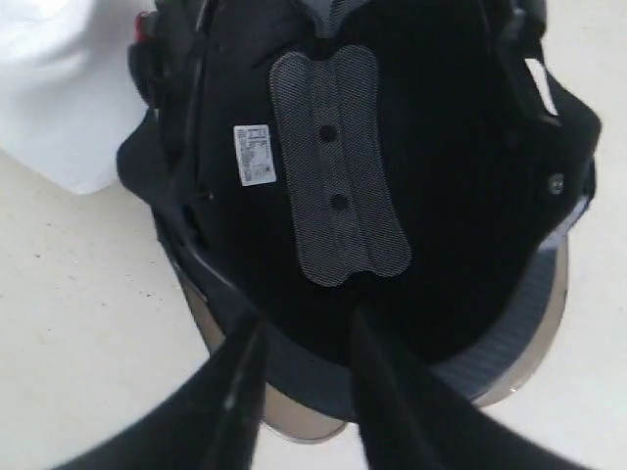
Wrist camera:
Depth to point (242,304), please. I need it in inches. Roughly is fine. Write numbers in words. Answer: Nine inches.
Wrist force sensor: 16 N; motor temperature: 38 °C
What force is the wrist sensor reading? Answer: The wrist force sensor reads 16 N.
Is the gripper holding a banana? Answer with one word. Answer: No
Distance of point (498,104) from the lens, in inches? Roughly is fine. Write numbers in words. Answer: Eleven inches.
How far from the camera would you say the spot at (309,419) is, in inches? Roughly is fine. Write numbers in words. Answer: Eleven inches.
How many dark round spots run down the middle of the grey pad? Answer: Two
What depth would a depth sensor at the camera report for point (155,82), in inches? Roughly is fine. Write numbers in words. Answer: Nine inches.
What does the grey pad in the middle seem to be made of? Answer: Mesh fabric
